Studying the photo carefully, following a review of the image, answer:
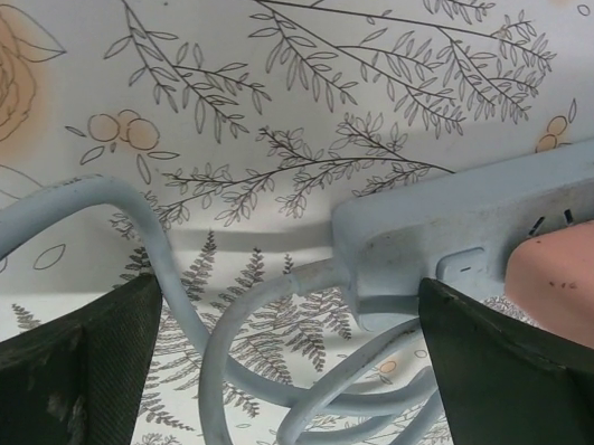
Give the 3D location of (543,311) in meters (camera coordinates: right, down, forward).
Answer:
(0.078, 0.028, 0.140)

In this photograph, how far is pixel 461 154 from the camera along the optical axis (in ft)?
0.539

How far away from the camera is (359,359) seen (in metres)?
0.141

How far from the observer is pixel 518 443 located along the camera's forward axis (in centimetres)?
8.4

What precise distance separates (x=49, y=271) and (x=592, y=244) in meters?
0.177

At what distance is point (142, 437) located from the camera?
18.7 centimetres

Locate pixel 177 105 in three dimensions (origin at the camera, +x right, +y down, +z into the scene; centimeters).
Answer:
(-3.4, -3.4, 12.5)

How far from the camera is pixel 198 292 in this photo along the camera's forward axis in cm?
15.8

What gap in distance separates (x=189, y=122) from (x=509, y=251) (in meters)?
0.117

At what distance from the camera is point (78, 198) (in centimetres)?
11.9

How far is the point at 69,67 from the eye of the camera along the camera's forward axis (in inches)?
4.42

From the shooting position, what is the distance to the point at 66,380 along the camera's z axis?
85mm

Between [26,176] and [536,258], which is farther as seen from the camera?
[536,258]

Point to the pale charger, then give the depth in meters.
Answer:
(580, 285), 0.131 meters

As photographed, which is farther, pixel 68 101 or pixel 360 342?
pixel 360 342

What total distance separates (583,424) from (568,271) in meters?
0.082

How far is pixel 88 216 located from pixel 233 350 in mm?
80

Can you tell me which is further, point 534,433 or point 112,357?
point 112,357
